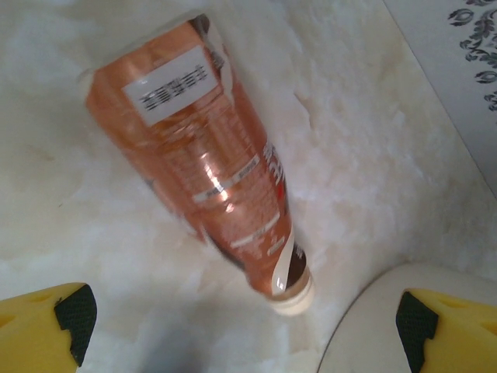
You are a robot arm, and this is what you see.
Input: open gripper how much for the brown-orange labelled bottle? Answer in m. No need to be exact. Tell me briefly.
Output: roughly 0.05 meters
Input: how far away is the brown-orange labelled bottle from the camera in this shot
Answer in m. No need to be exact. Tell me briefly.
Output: About 0.11 meters from the camera.
